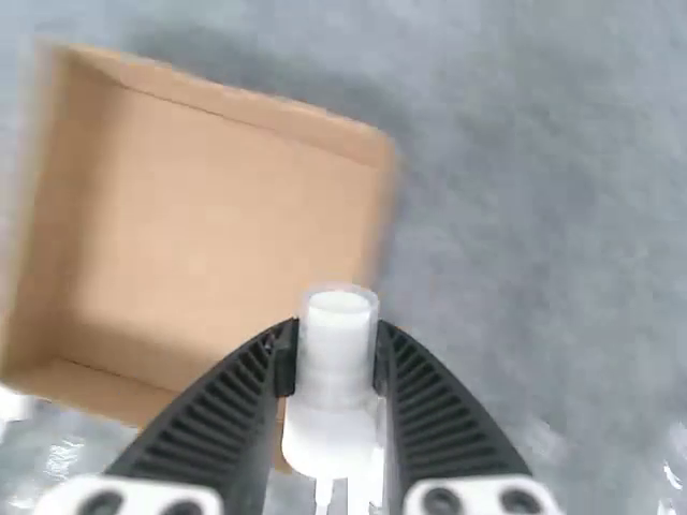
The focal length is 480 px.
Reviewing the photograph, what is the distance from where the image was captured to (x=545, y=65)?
25.7 cm

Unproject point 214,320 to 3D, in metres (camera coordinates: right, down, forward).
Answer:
(-0.078, 0.035, 0.274)

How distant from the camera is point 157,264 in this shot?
27.5 cm

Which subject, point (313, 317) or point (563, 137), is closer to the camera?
point (313, 317)

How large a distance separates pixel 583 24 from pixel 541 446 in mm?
227

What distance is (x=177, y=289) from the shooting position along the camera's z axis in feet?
0.899

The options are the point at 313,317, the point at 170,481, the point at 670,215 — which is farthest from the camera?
the point at 670,215

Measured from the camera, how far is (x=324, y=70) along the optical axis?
26.8 cm

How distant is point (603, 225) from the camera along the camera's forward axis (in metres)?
0.257

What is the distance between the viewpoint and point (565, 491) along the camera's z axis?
0.866 ft

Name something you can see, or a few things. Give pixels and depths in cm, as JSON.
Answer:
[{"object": "open cardboard box", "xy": [194, 215], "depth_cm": 27.6}]

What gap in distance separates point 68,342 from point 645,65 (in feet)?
1.161

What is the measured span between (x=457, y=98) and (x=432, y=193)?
0.053m

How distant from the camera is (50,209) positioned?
26.7 cm

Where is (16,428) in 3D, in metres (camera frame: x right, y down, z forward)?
(-0.186, 0.095, 0.267)

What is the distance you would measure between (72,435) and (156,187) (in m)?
0.145

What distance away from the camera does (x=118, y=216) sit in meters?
0.278

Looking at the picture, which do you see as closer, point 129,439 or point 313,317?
point 313,317
